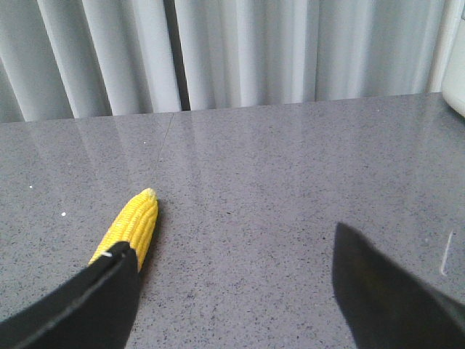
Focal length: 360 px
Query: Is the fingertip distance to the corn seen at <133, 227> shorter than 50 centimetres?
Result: yes
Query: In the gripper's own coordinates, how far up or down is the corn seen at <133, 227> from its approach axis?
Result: down: 13.4 centimetres
